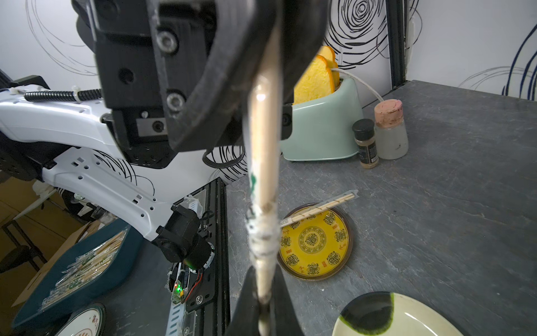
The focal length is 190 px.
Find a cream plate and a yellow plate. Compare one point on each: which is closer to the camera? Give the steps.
Cream plate: at (381, 313), depth ~ 24.7 cm
Yellow plate: at (316, 244), depth ~ 36.1 cm
Depths: 24.7 < 36.1
Closer to the camera: cream plate
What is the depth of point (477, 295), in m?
0.229
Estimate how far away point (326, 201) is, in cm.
39.7
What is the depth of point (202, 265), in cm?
42.5
